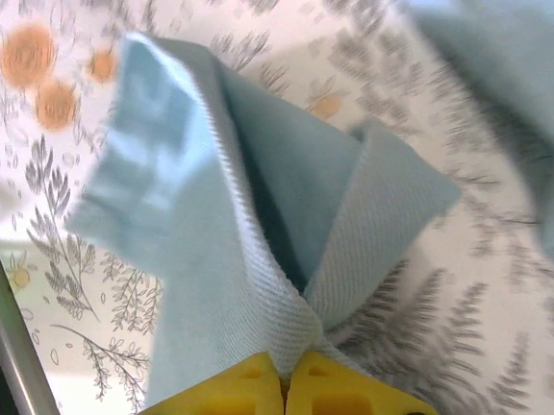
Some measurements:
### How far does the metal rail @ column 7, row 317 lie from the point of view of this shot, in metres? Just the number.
0.218

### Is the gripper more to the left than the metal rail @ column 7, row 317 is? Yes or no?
no

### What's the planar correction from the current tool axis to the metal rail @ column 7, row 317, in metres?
0.160 left; 0.067 down

